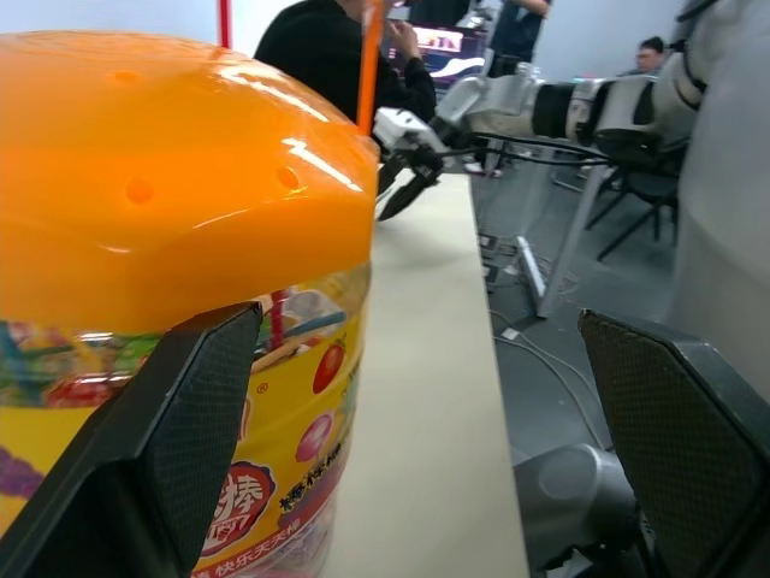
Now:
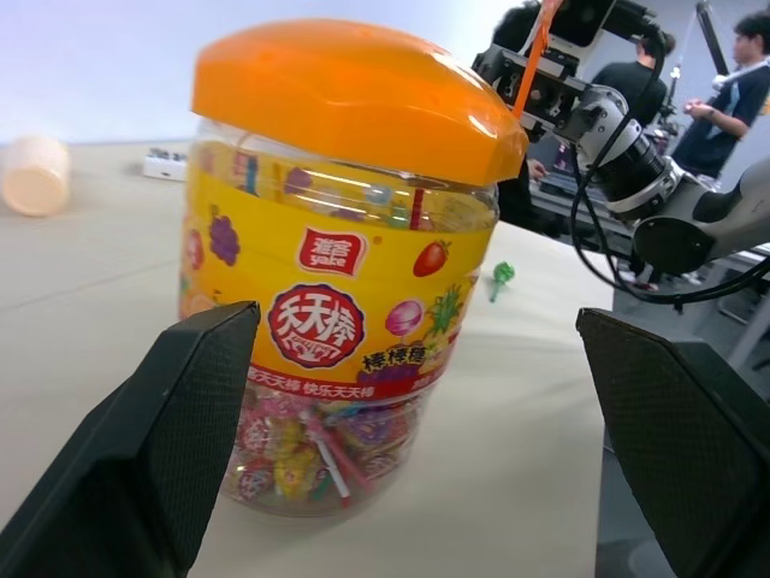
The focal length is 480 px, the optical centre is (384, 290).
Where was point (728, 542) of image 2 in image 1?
on the gripper
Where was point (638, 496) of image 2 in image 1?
on the gripper
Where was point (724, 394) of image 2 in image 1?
on the gripper
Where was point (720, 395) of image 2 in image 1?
on the gripper
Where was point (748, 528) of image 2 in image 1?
on the gripper
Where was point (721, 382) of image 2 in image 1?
on the gripper
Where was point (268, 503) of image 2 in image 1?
out of view
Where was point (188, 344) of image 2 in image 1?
on the gripper
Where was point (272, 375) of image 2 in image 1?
out of view
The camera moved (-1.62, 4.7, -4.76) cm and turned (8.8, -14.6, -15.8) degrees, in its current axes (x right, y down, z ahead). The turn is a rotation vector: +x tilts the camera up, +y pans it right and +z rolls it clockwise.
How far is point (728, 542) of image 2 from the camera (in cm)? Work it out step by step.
In image 1: it moves with the camera, so can't triangulate
Estimated depth: about 6.1 cm
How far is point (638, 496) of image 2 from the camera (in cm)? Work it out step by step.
In image 1: it moves with the camera, so can't triangulate
Estimated depth: about 7.9 cm
